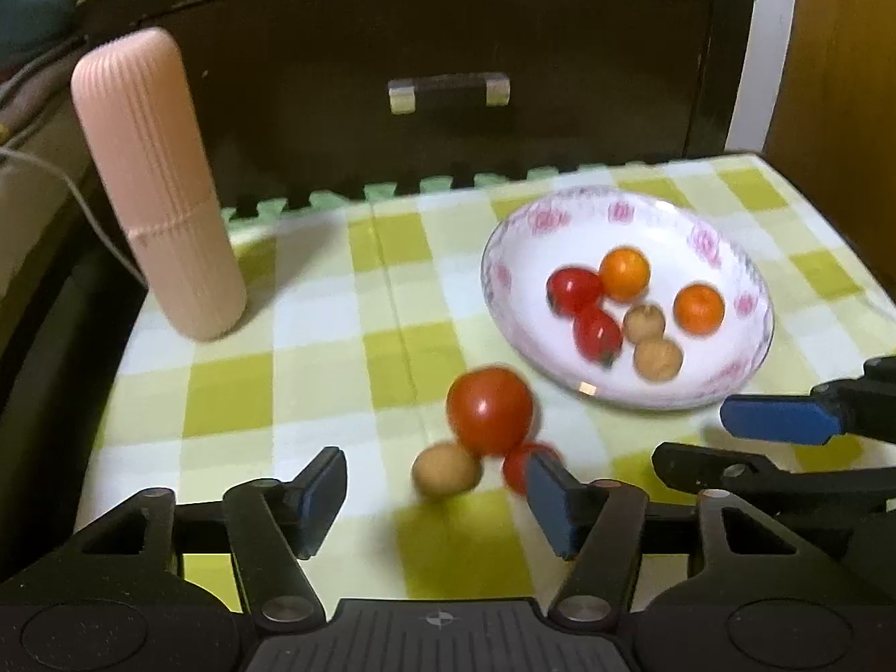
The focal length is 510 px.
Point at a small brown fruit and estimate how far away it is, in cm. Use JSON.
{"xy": [445, 470], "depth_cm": 22.1}
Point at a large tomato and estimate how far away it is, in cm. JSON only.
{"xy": [489, 409], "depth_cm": 22.5}
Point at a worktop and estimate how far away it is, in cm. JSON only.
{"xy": [320, 361], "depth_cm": 29.1}
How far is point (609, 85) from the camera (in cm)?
36.2
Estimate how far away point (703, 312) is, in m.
0.270
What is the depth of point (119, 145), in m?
0.190
